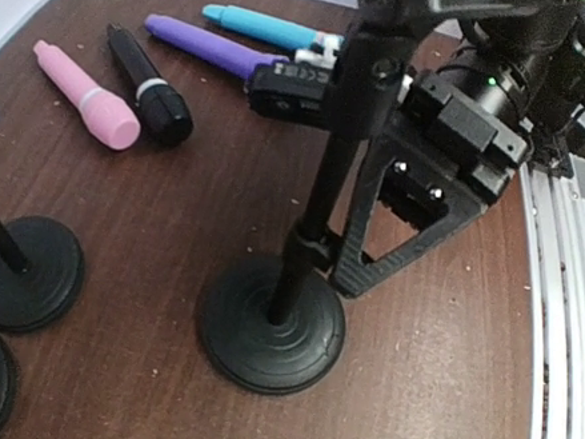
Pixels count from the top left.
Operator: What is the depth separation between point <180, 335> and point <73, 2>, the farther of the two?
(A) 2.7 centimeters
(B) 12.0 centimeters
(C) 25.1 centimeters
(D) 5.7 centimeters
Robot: C
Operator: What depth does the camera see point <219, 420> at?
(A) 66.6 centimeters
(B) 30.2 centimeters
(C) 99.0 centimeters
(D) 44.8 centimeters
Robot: B
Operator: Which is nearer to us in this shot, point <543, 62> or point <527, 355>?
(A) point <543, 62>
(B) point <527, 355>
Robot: A
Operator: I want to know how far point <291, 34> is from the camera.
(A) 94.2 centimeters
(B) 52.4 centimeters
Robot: B
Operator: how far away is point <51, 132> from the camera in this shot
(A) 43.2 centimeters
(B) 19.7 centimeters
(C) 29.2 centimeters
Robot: A
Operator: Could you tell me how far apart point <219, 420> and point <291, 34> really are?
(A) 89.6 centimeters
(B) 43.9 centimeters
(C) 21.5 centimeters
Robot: B
